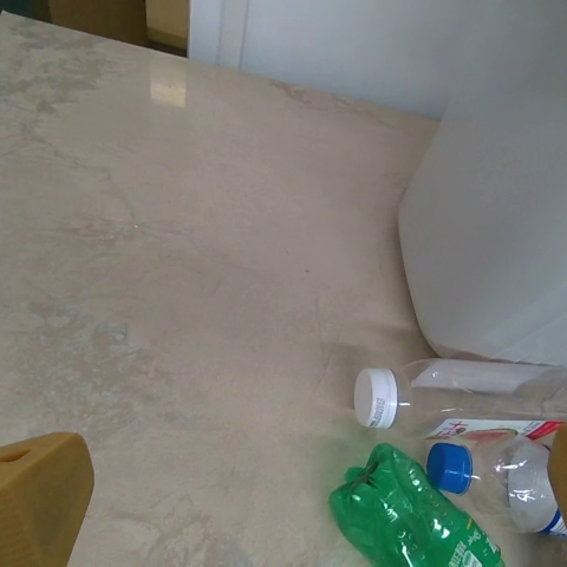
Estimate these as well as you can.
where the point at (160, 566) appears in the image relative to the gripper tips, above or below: Below
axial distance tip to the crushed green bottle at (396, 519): 11 centimetres
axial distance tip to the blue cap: 15 centimetres
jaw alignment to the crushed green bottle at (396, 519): Right: 5 centimetres; down: 17 centimetres
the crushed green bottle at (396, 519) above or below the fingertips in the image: Below
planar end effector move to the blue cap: Right: 9 centimetres; down: 16 centimetres
